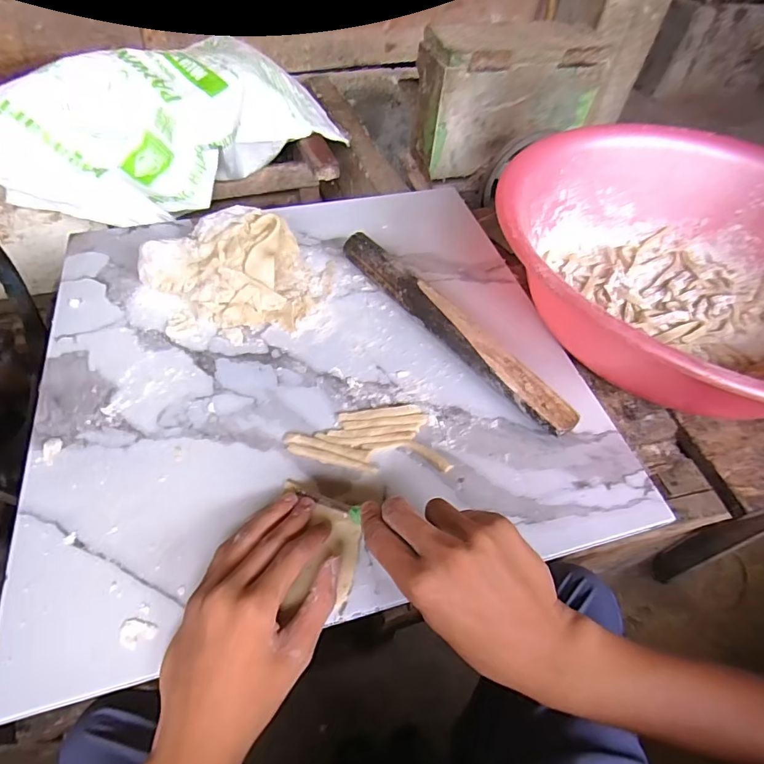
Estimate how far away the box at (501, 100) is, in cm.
95.9
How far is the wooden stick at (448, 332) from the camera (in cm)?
46.9
